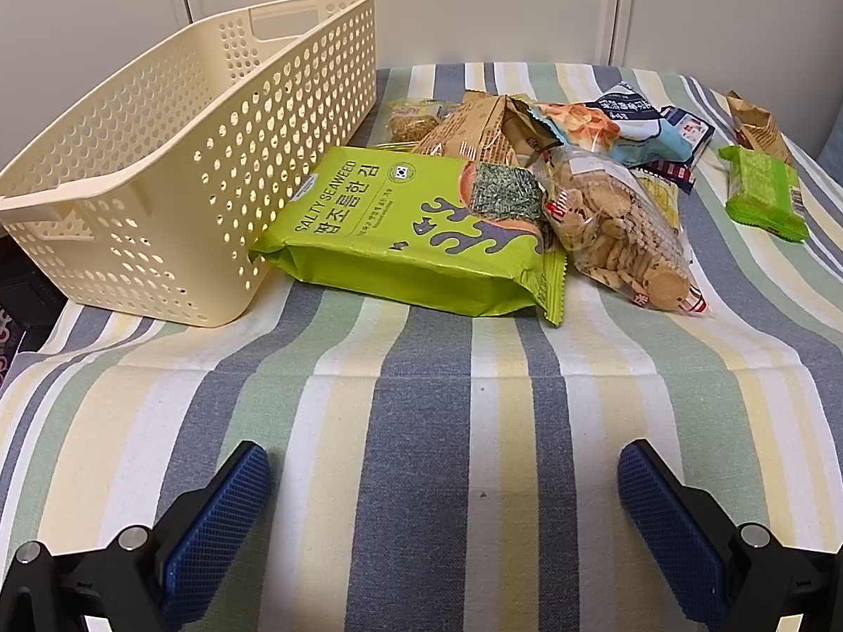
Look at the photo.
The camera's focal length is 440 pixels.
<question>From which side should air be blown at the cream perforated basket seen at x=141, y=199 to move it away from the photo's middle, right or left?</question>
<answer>right</answer>
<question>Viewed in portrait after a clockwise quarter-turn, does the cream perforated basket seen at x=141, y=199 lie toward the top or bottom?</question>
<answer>top</answer>
